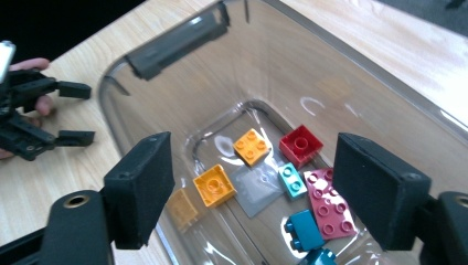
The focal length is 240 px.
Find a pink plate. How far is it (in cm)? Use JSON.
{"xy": [330, 203], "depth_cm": 22.2}
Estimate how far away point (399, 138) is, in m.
0.166
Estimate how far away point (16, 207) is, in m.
0.294
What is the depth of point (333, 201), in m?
0.223
